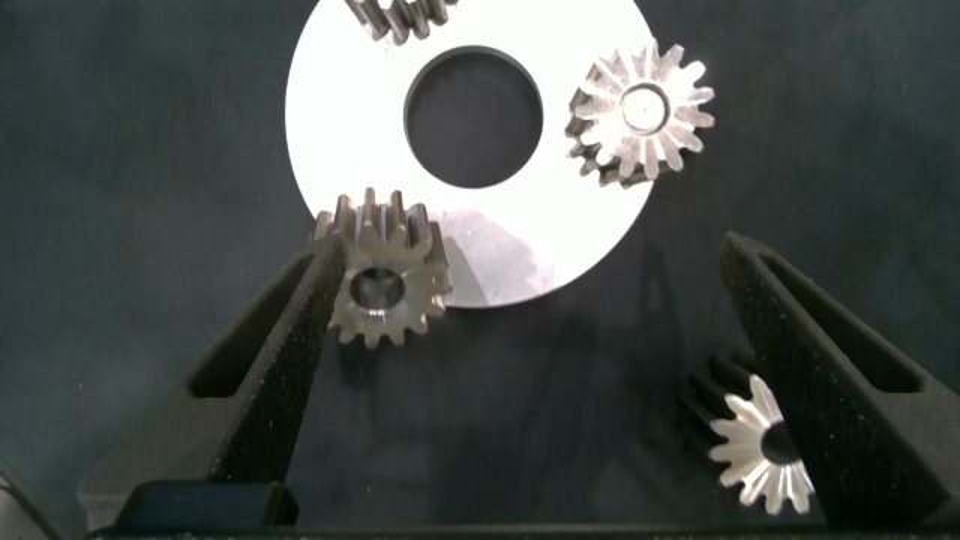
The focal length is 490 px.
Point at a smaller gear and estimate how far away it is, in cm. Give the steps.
Pixel: (387, 285)
Edge pixels: (371, 189), (397, 344)
Size in pixels = √((397 − 371)² + (344 − 189)²) = 157 px
True size ≈ 5.0 cm
Distance = focal length × true size / size in pixels = 490 × 5.0 / 157 = 15.6 cm
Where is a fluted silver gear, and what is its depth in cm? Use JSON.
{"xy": [642, 111], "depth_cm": 14.7}
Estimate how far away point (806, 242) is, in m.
0.183
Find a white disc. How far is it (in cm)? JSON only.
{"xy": [345, 165], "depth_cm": 18.0}
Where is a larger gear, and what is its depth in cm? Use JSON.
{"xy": [758, 441], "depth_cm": 16.2}
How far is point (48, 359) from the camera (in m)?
0.197
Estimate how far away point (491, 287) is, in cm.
18.3
